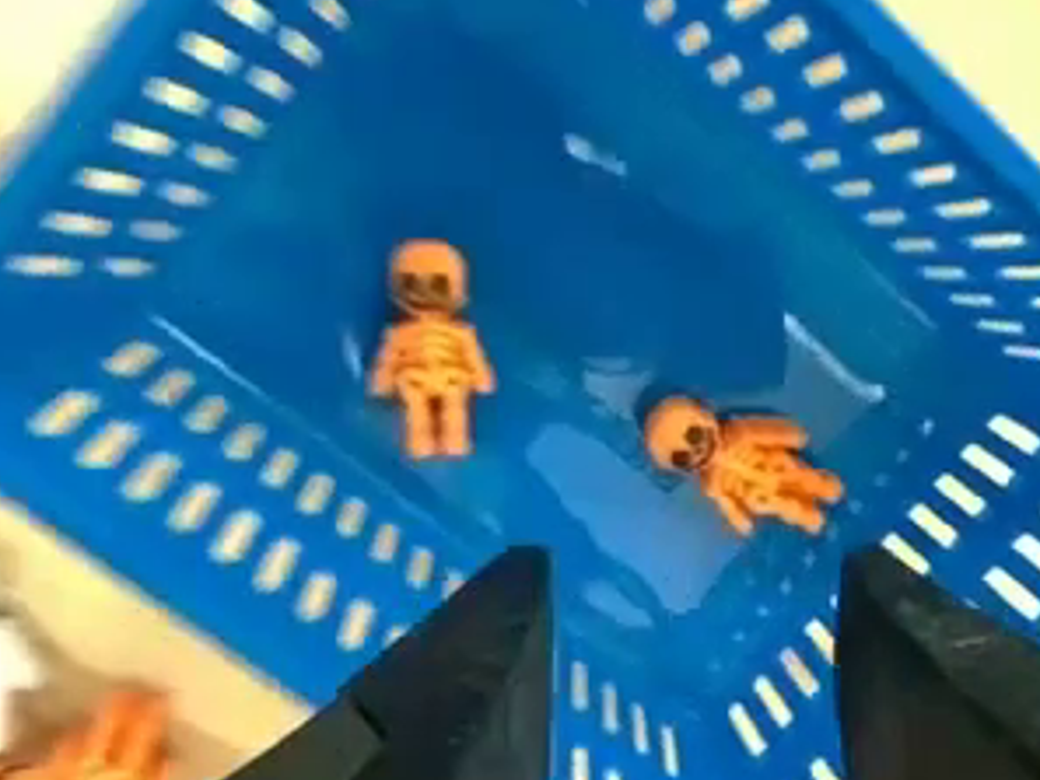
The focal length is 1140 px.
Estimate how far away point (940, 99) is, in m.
0.144
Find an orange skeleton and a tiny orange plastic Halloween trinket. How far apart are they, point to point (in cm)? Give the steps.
Orange skeleton: at (737, 456), depth ≈ 20.0 cm
Tiny orange plastic Halloween trinket: at (432, 372), depth ≈ 18.6 cm
Difference in the image plane ≈ 5.3 cm
Depth difference = 20.0 - 18.6 = 1.4 cm
Distance = √(difference in the image plane² + depth difference²) = √(5.3² + 1.4²) = 5.5 cm
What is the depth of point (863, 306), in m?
0.205
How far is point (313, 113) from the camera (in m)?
0.184
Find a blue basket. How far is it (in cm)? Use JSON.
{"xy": [495, 40], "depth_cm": 18.6}
